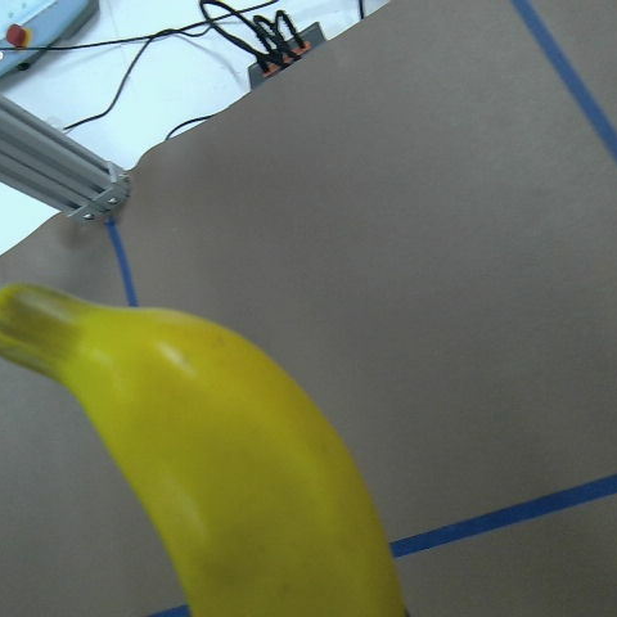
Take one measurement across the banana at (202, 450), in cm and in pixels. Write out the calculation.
Actual size ≈ 3.6 cm
Edge pixels: (140, 499), (294, 381)
Size in the image = sqrt((294 - 140)^2 + (499 - 381)^2) = 194 px
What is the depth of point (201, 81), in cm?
71.8
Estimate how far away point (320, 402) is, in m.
0.448
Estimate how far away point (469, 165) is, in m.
0.432
